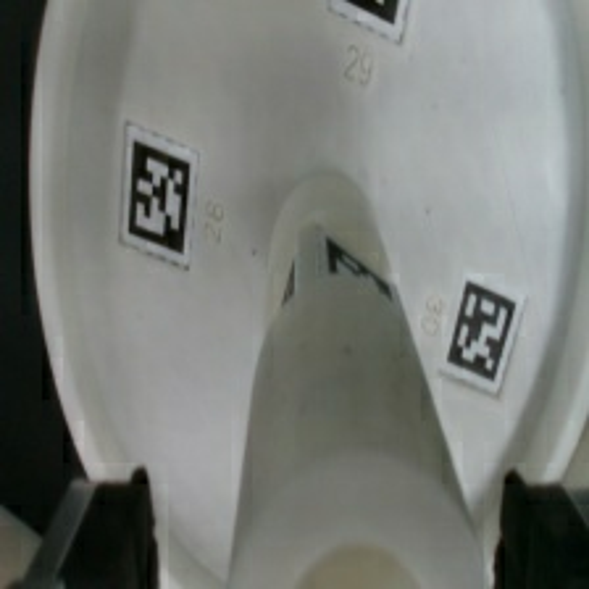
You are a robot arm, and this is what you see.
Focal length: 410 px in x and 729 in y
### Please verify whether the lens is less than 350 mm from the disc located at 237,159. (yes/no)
yes

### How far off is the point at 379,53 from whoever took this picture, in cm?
about 13.7 cm

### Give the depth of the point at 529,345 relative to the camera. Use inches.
about 6.3 in

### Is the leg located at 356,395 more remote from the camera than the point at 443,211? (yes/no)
no

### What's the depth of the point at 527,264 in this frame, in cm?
about 15.3 cm

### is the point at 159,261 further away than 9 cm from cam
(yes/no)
yes

